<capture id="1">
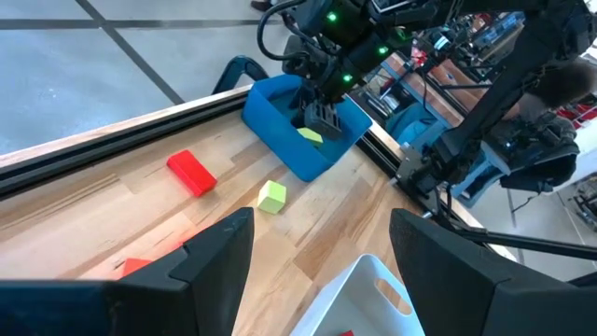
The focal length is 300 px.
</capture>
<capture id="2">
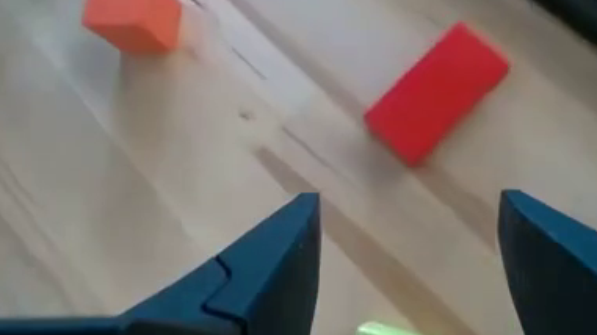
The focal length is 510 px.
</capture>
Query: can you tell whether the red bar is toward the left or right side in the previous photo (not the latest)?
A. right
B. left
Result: B.
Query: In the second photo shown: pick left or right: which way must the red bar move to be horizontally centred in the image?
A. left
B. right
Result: A.
